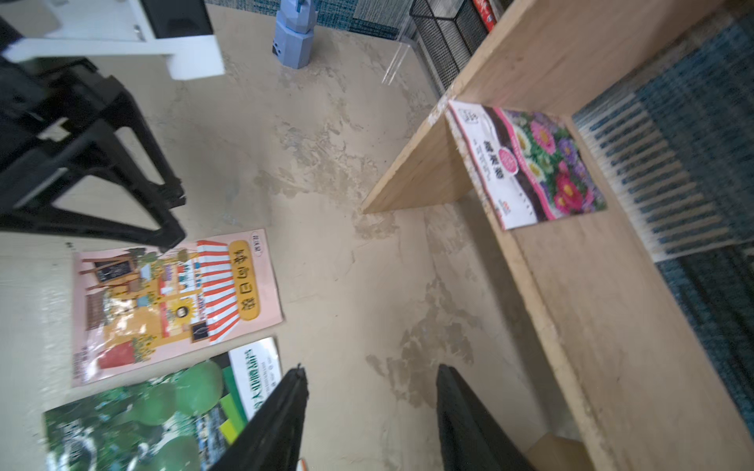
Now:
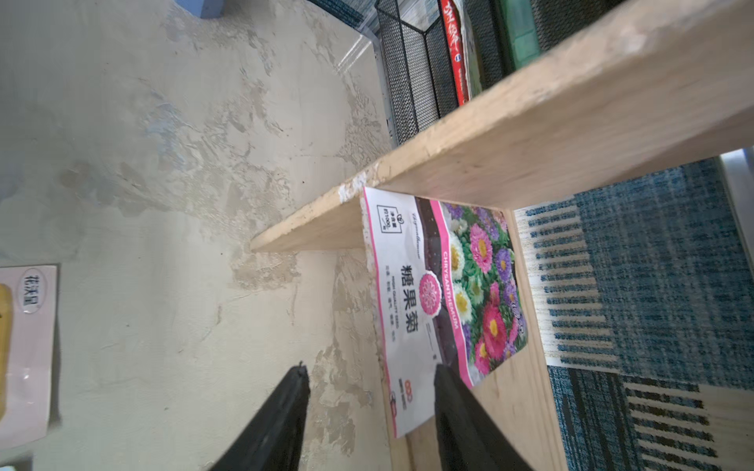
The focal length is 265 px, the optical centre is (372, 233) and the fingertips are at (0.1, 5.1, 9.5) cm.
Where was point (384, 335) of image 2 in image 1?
[481, 177]
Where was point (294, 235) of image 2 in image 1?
[395, 180]
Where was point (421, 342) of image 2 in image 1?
[508, 185]
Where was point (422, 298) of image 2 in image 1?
[502, 161]
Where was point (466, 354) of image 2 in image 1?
[546, 199]
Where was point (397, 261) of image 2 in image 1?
[480, 138]
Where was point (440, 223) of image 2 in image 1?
[504, 119]
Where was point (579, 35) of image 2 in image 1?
out of view
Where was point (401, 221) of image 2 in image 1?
[476, 117]
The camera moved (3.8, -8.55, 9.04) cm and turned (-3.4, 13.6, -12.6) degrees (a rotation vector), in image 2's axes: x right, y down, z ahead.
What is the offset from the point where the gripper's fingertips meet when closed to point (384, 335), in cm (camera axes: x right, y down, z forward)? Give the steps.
Same point in image 1: (481, 177)
Lens distortion: small, but non-square pixels can throw off triangulation
Depth ~ 12.8 cm
Right of the camera ~ 0.6 cm
Down from the camera ~ 4.6 cm
From the fingertips = (right, down, depth) - fingertips = (0.6, 4.6, 12.8) - (0.1, 5.1, 9.5) = (0.5, -0.5, 3.3) cm
Would closing now pinch that exact spot? no
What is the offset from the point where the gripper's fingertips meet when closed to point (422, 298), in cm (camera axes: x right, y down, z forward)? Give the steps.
Same point in image 1: (502, 161)
Lens distortion: small, but non-square pixels can throw off triangulation
Depth ~ 15.2 cm
Right of the camera ~ 2.9 cm
Down from the camera ~ 3.5 cm
From the fingertips = (right, down, depth) - fingertips = (2.9, 3.5, 15.2) - (0.1, 5.1, 9.5) = (2.8, -1.6, 5.7) cm
Would closing now pinch that exact spot? no
